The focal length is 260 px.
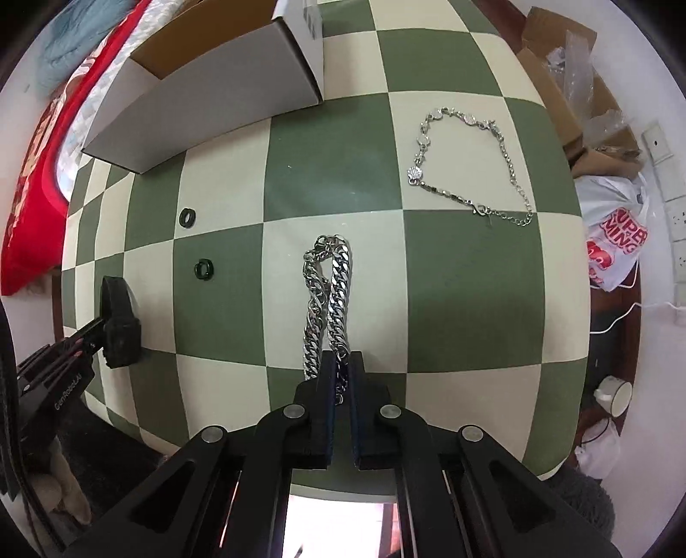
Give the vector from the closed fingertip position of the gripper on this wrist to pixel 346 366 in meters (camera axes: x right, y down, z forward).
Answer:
(0.002, 0.001, 0.000)

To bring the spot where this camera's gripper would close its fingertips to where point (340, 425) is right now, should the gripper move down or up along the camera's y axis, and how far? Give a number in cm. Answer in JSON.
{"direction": "down", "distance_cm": 3.7}

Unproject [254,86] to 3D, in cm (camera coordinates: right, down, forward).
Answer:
(-5.0, -11.7, 11.1)

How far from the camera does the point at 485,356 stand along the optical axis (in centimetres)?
11.6

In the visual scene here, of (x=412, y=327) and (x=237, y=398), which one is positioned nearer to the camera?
(x=412, y=327)

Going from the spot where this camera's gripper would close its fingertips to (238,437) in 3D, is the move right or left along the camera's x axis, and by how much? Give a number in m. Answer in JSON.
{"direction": "left", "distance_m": 0.032}

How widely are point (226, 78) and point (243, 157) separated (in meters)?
0.057

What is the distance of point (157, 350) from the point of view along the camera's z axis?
164 mm

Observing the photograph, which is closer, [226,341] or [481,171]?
[481,171]

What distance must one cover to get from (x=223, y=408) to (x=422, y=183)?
0.180 metres

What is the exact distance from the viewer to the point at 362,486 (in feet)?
0.419

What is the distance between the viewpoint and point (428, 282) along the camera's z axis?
4.86 inches

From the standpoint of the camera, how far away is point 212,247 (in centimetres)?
15.1

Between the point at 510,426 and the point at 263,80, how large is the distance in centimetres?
23.7

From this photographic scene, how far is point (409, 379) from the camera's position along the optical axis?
125 mm

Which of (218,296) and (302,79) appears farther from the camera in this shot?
(218,296)

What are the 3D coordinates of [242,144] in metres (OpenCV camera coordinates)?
(-0.065, -0.098, 0.148)

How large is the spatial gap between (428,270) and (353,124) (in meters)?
0.094

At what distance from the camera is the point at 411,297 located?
0.410 ft

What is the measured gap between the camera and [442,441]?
65 mm

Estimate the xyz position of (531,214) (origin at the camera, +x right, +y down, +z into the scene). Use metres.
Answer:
(0.103, -0.041, 0.110)

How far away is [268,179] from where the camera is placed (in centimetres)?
14.3

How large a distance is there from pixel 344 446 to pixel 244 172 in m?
0.174

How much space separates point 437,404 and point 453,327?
1.61 inches

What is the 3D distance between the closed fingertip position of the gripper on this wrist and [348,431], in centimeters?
4.1
